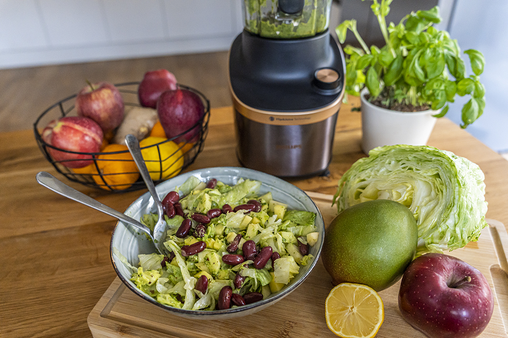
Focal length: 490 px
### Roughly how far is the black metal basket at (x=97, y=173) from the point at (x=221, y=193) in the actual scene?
about 184 millimeters

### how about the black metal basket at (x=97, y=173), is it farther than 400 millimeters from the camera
yes

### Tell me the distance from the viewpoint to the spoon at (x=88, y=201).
about 544 millimeters

